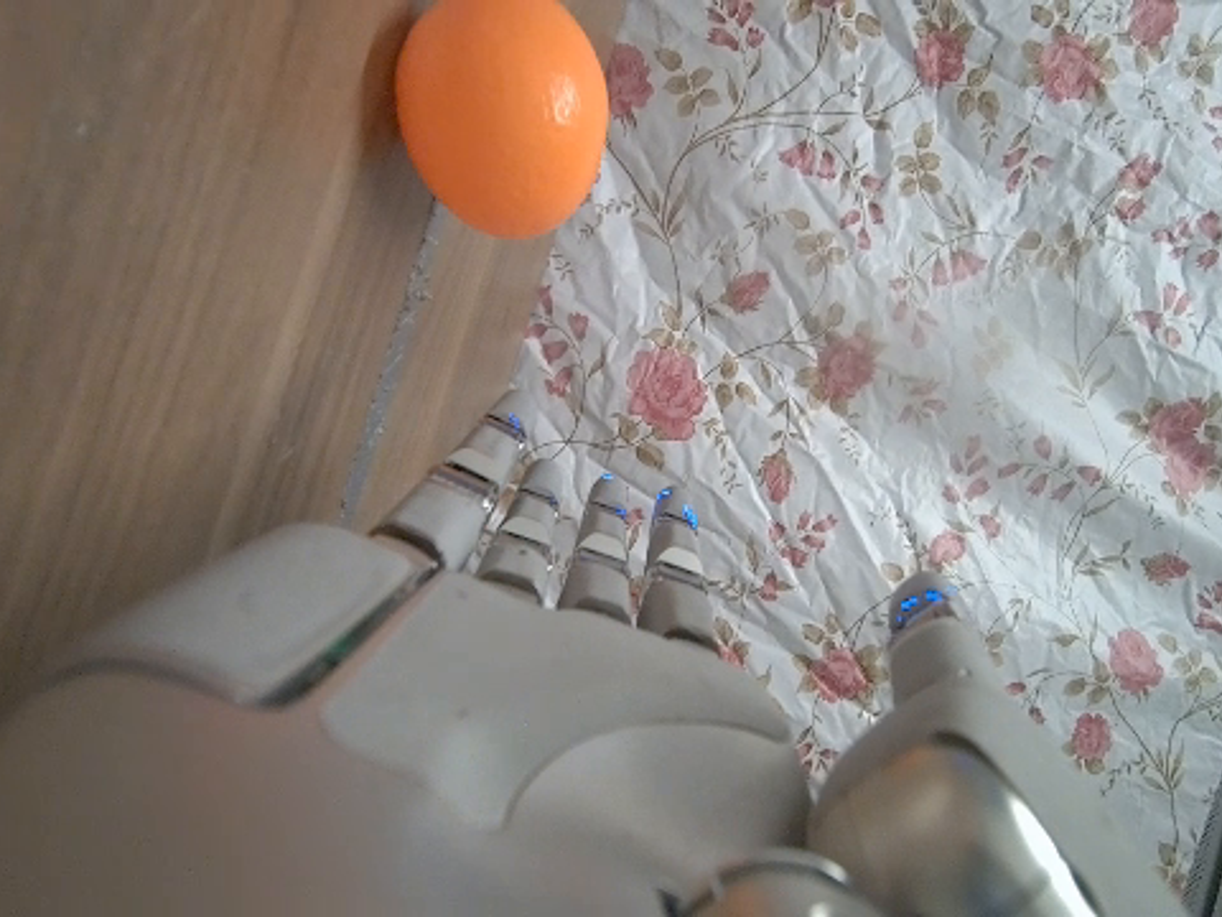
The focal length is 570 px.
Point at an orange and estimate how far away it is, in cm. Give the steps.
Location: (502, 85)
Endpoints: (400, 118), (607, 118)
Apparent span = 607 - 400 = 207 px
Actual span ≈ 7.0 cm
Distance = focal length · actual span / apparent span = 570 · 7.0 / 207 = 19.3 cm
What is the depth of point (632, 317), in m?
0.528
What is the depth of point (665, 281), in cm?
53.3
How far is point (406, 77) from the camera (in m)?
0.187
